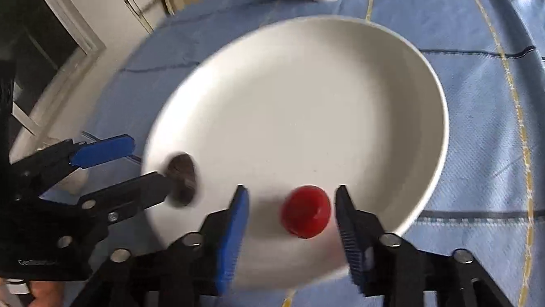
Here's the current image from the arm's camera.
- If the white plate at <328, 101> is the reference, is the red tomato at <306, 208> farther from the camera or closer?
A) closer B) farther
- A
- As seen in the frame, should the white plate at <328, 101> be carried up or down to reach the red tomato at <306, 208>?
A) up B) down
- B
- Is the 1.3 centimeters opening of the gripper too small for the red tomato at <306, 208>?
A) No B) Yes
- B
